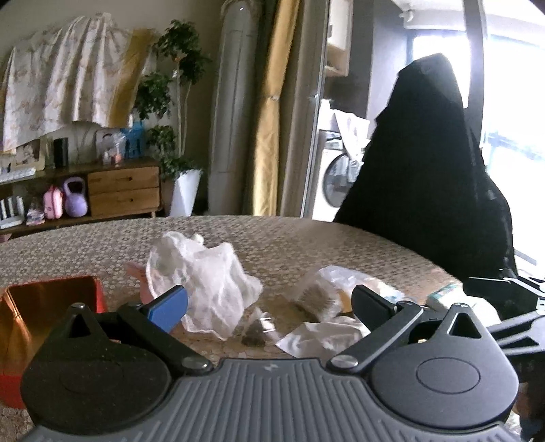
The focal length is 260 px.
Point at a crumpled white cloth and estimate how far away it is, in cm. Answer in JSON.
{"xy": [207, 282], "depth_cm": 32.4}
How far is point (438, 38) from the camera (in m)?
1.771
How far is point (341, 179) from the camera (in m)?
2.043
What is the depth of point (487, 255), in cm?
62.8
